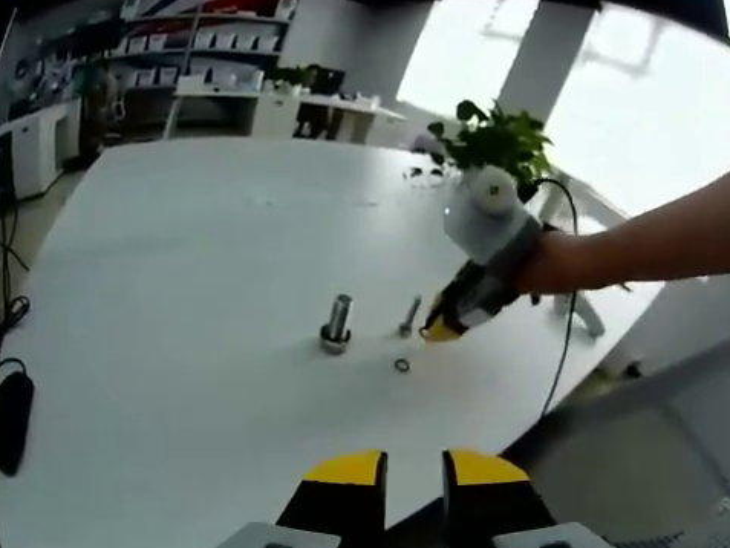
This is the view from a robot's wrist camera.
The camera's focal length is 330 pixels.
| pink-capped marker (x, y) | not in view |
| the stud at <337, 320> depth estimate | 340 mm |
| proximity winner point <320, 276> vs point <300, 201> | point <320, 276> |
